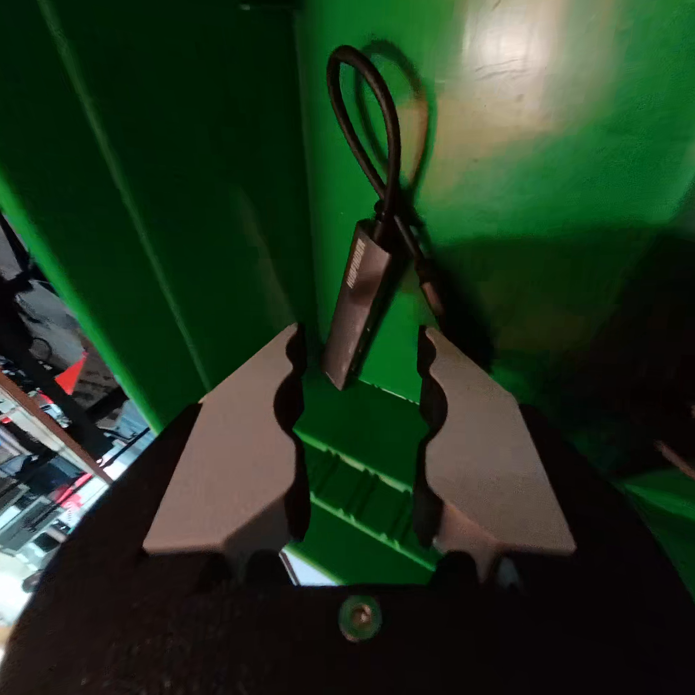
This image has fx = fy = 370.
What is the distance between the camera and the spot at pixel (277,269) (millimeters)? About 169 mm.
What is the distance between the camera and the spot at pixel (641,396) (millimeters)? About 130 mm.
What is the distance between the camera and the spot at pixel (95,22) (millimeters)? About 88 mm.
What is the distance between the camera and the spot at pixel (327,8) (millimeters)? About 123 mm.
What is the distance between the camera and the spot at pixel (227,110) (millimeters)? About 121 mm.
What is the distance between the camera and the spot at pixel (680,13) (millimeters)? About 83 mm.
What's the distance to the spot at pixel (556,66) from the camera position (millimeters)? About 99 mm.
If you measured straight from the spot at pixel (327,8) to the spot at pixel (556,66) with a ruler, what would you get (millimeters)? About 74 mm.
